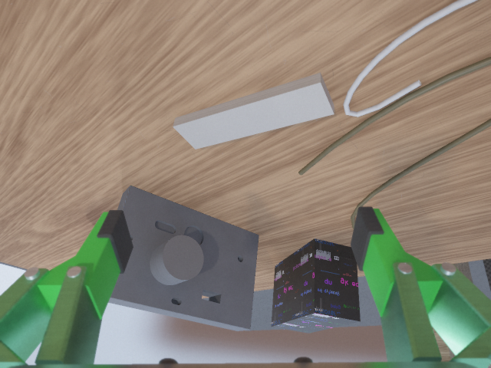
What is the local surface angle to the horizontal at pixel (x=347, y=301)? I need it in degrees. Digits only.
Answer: 90
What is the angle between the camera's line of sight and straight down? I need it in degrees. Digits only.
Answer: 59
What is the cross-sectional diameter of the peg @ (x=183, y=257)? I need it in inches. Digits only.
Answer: 1.9
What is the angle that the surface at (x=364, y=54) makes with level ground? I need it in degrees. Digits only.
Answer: 0
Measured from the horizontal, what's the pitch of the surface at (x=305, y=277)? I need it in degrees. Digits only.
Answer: 90
